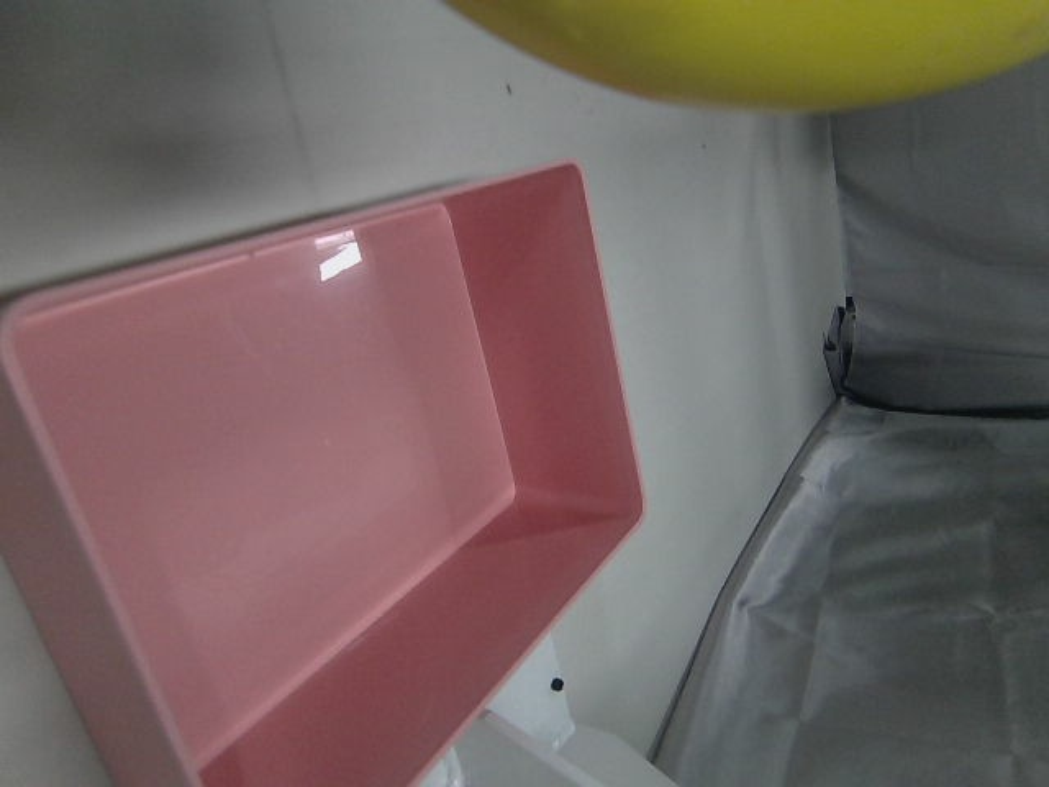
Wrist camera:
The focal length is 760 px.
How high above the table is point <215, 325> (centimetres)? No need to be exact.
0 cm.
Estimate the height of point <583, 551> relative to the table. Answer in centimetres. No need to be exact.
8 cm.
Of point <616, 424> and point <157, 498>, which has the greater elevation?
Point <616, 424>.
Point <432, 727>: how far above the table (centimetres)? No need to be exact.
9 cm.
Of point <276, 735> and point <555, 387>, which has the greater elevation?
Point <555, 387>.
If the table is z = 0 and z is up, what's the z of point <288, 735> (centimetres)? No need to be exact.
2 cm.
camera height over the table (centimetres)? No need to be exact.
30 cm.
